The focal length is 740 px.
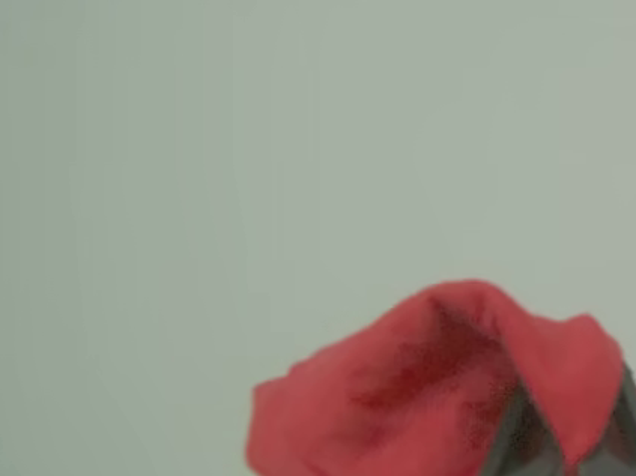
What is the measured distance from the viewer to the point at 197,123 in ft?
1.902

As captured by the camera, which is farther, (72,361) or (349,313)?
(72,361)

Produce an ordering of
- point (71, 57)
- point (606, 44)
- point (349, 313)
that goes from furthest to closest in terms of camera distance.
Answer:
point (71, 57) → point (349, 313) → point (606, 44)

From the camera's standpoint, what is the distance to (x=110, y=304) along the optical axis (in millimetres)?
627

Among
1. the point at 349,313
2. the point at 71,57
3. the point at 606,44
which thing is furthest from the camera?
the point at 71,57

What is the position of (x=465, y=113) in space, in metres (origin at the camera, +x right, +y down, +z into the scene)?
(0.096, -0.083, 0.490)

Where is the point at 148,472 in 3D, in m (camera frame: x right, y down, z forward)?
(-0.136, 0.192, 0.636)

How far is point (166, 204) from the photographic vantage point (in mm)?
595

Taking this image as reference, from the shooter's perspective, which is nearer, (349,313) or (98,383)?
(349,313)

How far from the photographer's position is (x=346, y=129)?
0.528m

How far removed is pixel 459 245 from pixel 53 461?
0.406 meters

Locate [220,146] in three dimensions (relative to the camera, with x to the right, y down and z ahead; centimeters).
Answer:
(-6.4, -6.2, 57.2)

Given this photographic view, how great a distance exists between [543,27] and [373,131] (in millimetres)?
132

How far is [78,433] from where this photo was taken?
665 mm

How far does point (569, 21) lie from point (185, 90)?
0.903 ft

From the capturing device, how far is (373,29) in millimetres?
518

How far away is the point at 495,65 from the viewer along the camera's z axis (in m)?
0.480

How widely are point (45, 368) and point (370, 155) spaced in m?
0.333

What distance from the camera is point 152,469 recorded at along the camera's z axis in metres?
0.634

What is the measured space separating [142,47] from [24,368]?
27.7cm

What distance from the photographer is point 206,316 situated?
23.41 inches

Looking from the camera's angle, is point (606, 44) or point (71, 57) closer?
point (606, 44)

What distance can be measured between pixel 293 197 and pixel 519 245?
164 mm
